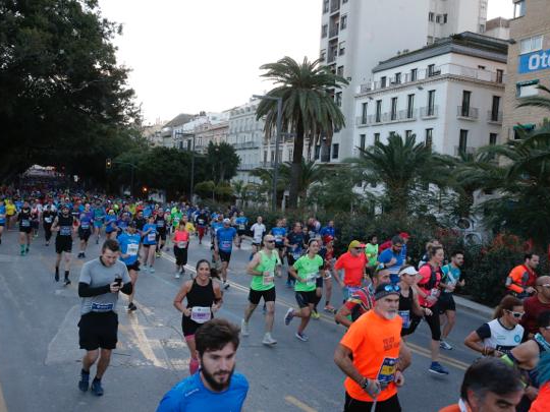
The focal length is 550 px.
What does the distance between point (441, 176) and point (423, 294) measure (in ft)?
60.1

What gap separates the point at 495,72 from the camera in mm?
43779

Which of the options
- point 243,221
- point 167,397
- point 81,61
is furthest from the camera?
point 81,61

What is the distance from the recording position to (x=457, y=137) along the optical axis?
42.3m

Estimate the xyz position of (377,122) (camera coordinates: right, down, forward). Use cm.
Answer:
(921, -752, 4927)

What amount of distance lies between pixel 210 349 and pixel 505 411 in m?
1.50

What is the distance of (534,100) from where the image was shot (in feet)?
55.9

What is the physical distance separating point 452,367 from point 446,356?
69cm

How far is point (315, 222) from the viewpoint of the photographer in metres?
21.8

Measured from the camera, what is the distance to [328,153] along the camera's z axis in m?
56.8

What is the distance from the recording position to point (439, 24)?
59158 mm

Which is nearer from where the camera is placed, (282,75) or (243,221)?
(243,221)

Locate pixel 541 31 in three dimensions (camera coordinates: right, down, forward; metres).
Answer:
(15.29, -10.06, 31.55)

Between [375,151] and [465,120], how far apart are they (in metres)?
19.9

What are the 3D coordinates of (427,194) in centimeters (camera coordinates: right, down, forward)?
(709, -52, 2553)

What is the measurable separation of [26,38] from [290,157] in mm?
41529

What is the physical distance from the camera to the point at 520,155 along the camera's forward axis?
57.3 ft

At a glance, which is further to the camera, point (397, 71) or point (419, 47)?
point (419, 47)

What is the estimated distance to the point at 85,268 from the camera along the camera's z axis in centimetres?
617

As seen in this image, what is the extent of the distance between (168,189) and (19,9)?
45351 mm

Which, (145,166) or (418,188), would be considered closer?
(418,188)

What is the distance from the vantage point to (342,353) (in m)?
4.31

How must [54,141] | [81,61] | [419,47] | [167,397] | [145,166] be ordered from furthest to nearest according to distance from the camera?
[145,166] → [419,47] → [54,141] → [81,61] → [167,397]
